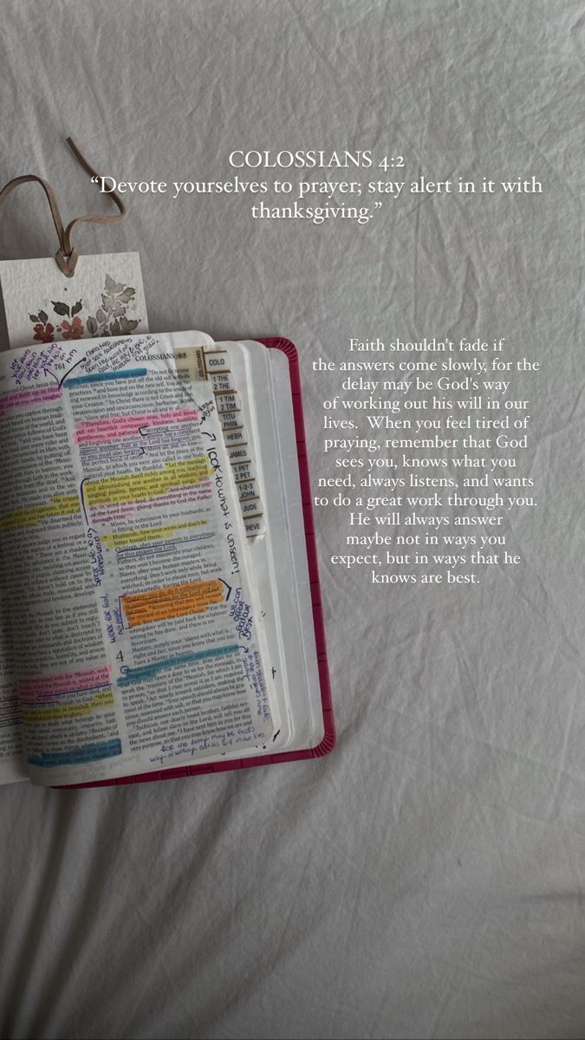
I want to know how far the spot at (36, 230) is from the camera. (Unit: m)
roughly 0.535m
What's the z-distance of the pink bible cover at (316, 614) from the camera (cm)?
roughly 54.1cm
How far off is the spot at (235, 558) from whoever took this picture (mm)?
roughly 522mm
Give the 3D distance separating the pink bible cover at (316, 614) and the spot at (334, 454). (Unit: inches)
roughly 3.2in
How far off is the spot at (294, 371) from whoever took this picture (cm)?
roughly 54.0cm
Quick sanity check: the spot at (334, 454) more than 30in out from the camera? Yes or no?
no
